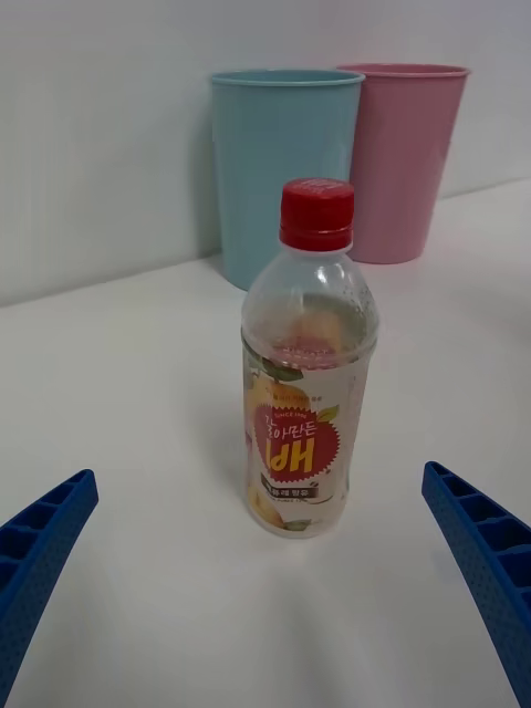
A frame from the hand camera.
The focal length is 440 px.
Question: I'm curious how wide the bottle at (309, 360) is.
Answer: 6.1 cm

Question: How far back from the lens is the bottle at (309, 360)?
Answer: 19.3 cm

